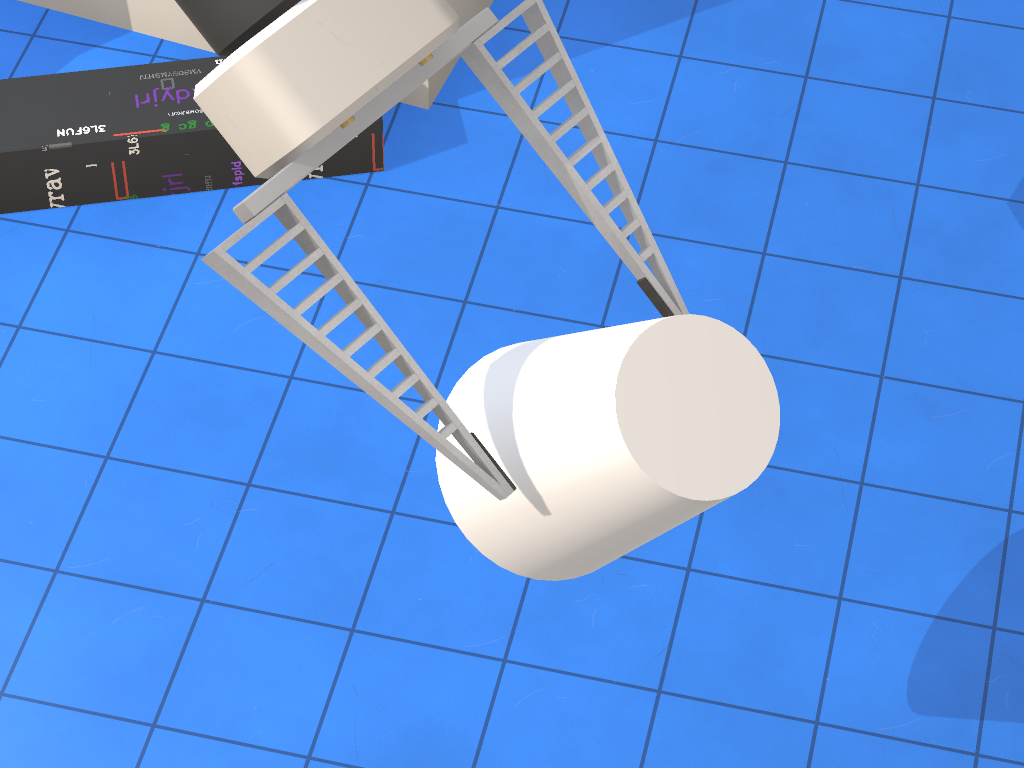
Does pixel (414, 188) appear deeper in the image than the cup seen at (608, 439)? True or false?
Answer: True
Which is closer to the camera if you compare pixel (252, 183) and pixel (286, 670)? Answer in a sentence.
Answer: In the depth comparison of pixel (252, 183) and pixel (286, 670), the closer one is pixel (286, 670).
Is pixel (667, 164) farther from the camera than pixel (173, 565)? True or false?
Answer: True
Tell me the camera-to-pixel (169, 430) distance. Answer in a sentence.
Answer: The depth of pixel (169, 430) is 105.2 cm.
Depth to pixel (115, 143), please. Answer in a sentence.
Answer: From the lens, pixel (115, 143) is about 111.5 cm away.
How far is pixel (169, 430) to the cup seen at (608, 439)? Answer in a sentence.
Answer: Pixel (169, 430) and the cup seen at (608, 439) are 34.1 cm apart.
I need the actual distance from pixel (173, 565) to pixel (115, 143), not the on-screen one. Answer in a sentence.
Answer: The real-world distance between pixel (173, 565) and pixel (115, 143) is approximately 20.9 cm.
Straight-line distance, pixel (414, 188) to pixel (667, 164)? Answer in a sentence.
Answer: The Euclidean distance from pixel (414, 188) to pixel (667, 164) measures 11.4 cm.
